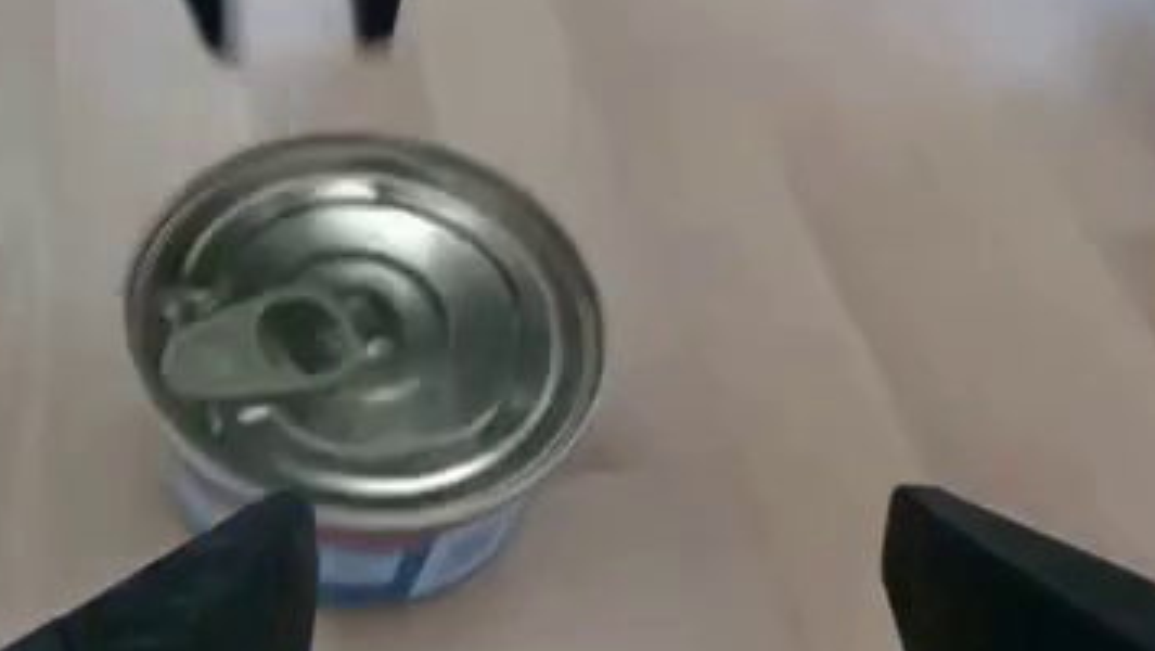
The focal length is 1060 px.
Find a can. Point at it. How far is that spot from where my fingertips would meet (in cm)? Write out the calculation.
Where the fingertips would meet: pixel (620, 540), depth ≈ 10.9 cm
Can: pixel (362, 291), depth ≈ 18.6 cm
Forward = object depth - fingertip depth = 18.6 - 10.9 = 7.7 cm
Right of the fingertips ≈ -3.8 cm
Down from the fingertips ≈ -3.0 cm
Distance = √(forward² + right² + down²) = √(7.7² + (-3.8)² + (-3.0)²) = 9.1 cm
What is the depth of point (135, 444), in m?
0.212
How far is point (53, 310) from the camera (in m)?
0.224
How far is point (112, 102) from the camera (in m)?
0.260
